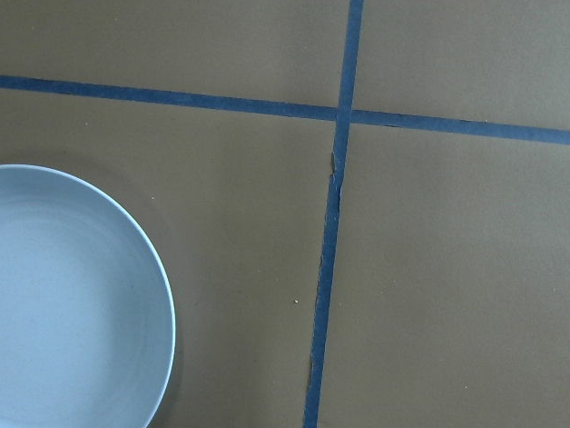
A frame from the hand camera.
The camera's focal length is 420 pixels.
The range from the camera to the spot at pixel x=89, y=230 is 31 centimetres.
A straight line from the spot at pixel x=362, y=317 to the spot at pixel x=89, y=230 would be 21 centimetres long.
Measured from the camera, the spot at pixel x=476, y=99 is 31 centimetres away.
